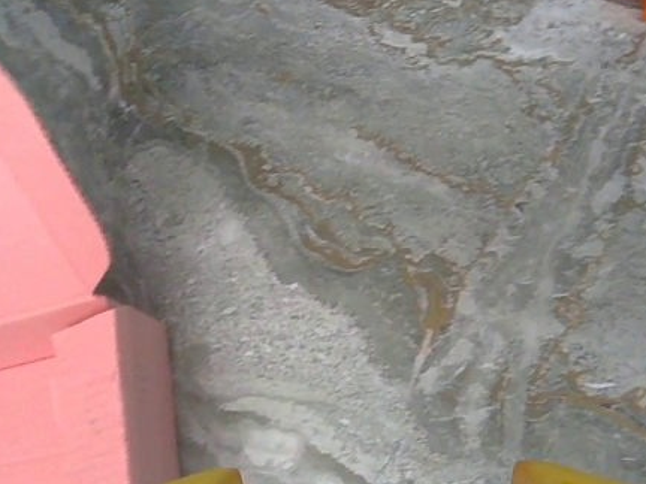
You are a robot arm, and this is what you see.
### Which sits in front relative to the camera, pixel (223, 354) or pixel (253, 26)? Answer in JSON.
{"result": "pixel (223, 354)"}

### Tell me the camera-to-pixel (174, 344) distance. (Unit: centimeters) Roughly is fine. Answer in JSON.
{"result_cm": 25}

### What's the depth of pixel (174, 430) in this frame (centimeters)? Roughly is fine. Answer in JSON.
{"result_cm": 24}

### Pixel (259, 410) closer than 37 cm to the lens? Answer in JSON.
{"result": true}

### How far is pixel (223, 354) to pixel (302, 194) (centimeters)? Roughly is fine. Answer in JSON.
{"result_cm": 7}

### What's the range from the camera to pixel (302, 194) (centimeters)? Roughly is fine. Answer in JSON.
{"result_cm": 25}

